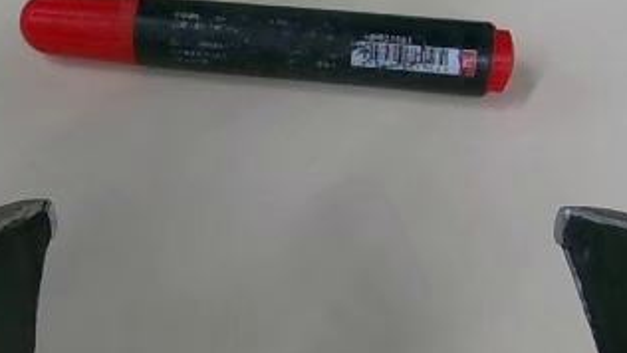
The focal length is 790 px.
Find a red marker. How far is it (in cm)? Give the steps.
Pixel: (449, 56)
Edge pixels: (22, 17), (512, 62)
Size in pixels = sqrt((512 - 22)^2 + (62 - 17)^2) = 492 px
True size: about 12.7 cm
Distance = focal length * true size / size in pixels = 790 * 12.7 / 492 = 20.4 cm
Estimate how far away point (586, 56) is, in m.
0.216
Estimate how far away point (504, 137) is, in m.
0.199
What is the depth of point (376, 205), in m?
0.187
